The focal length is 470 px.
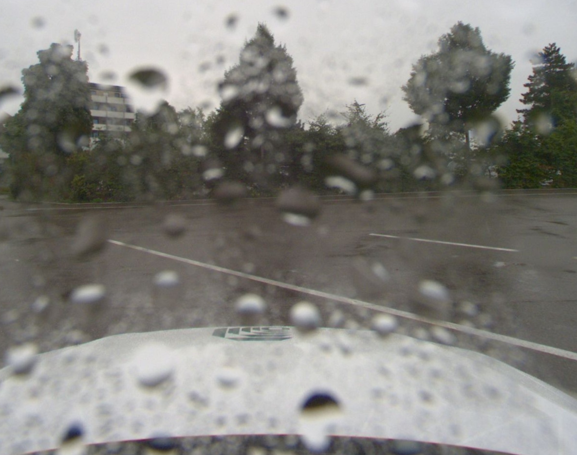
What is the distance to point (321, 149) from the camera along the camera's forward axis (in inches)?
682

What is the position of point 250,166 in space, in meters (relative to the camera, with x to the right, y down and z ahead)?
(-1.46, -2.27, 17.61)

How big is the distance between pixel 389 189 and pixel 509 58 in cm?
635

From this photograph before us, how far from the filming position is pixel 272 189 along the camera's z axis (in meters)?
17.8

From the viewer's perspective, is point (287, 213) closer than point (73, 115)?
Yes

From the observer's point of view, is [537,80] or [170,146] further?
[537,80]

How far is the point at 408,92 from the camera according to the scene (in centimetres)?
1837

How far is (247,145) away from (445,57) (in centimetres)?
822

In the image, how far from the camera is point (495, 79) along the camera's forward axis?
54.7ft

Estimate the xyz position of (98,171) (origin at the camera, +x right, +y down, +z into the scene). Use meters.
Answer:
(-7.40, -2.13, 17.63)

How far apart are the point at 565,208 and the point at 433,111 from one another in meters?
7.73

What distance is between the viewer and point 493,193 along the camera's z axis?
16.0 m

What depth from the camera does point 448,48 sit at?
17888 millimetres

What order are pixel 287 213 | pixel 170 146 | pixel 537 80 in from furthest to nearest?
pixel 537 80 > pixel 170 146 > pixel 287 213

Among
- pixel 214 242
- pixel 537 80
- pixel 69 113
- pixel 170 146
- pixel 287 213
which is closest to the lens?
pixel 214 242

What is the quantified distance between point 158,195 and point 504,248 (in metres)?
13.0

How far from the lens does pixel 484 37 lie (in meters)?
18.1

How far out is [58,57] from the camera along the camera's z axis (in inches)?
775

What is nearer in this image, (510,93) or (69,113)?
(510,93)

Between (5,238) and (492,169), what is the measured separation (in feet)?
53.4

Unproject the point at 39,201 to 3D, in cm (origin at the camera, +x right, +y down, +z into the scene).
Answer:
(-1060, -106, 1928)

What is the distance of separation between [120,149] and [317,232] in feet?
35.9

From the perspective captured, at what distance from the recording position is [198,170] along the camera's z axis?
17725 mm
